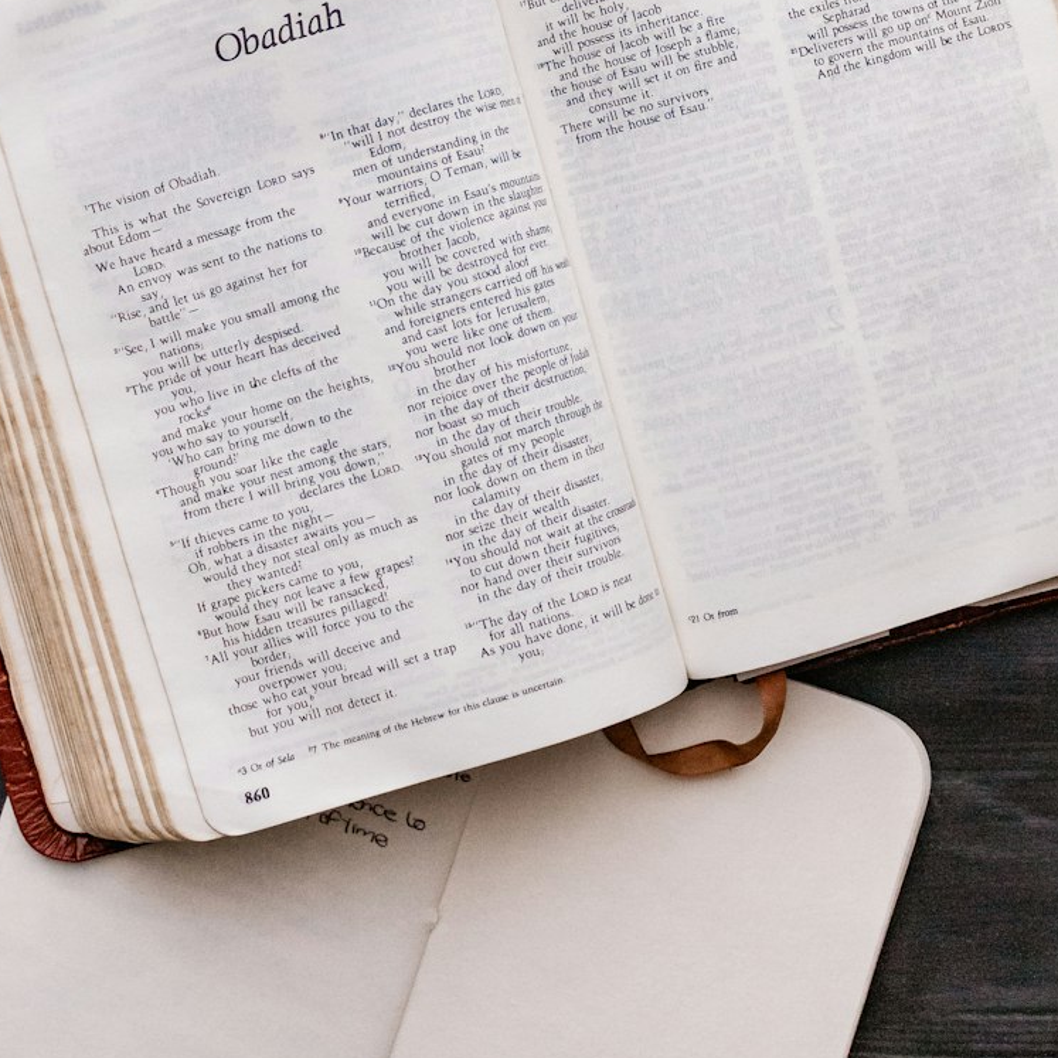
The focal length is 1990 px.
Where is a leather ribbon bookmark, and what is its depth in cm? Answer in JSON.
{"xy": [708, 748], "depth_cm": 52.1}
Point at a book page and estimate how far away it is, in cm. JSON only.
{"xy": [320, 349], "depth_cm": 50.2}
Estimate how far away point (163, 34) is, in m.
0.497
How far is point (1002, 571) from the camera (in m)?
0.515
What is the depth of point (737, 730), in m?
0.522
